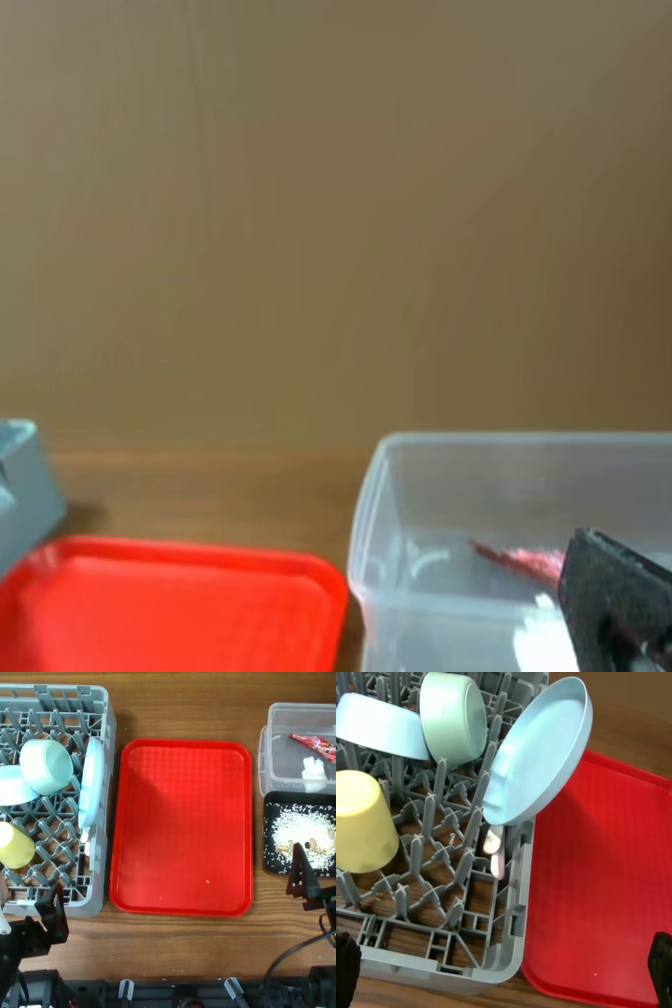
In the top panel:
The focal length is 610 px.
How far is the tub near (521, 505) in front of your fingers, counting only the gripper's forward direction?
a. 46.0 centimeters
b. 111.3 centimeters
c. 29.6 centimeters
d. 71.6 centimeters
c
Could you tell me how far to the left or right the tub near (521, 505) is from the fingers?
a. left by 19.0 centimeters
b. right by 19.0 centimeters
b
